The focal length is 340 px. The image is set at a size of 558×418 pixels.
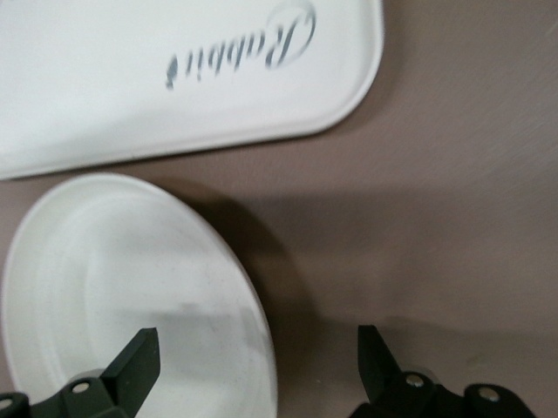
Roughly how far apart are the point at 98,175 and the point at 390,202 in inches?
6.15

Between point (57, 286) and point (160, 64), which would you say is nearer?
point (160, 64)

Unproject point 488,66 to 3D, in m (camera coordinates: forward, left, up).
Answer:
(0.132, -0.082, 0.057)

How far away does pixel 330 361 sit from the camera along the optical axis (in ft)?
0.55

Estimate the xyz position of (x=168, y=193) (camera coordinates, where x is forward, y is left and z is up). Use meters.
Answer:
(0.182, 0.061, 0.009)

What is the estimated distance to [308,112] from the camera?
0.15 m

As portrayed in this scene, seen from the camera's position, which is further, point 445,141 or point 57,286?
point 57,286

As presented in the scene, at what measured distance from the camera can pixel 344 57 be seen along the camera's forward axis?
0.483 ft

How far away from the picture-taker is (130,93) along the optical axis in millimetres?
193

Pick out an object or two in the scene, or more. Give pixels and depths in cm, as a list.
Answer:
- plate (131, 278): 21.2 cm

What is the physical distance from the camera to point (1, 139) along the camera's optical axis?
0.24 metres

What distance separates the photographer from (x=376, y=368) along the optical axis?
12.0 cm

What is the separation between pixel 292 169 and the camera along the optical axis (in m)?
0.17

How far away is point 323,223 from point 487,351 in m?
0.09

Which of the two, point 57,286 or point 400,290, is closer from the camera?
point 400,290

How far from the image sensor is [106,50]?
0.20m

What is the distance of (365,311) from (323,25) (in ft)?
0.43

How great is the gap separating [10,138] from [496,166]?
11.74 inches
